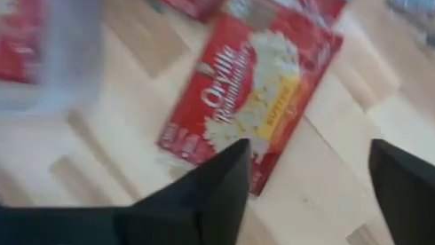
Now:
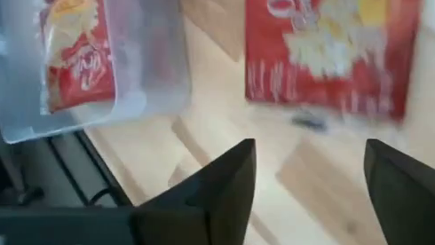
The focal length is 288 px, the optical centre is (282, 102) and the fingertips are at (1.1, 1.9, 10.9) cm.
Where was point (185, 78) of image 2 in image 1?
[98, 78]
